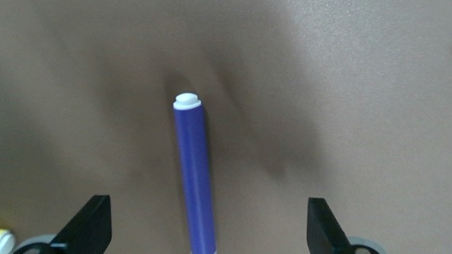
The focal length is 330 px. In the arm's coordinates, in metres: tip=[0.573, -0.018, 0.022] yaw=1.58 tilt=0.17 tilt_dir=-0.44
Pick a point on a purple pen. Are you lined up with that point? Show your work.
Purple pen: at (193, 190)
Spot straight below the gripper: (217, 173)
Offset right in the picture: about -0.012 m
Offset up in the picture: about -0.006 m
Picture right, in the arm's axes = (cos(yaw), sin(yaw)) = (cos(1.58), sin(1.58)) = (-0.009, 1.000)
Picture up, in the arm's axes = (-sin(yaw), cos(yaw)) = (-1.000, -0.009)
Move = offset right * picture right + offset up * picture up = -0.012 * (-0.009, 1.000) + (-0.006) * (-1.000, -0.009) = (0.006, -0.012) m
Target = tip + move = (0.573, -0.018) + (0.006, -0.012) = (0.579, -0.030) m
Length of the move = sqrt(0.006^2 + (-0.012)^2) = 0.013 m
Lined up (within 0.02 m)? 0.013 < 0.02, so yes
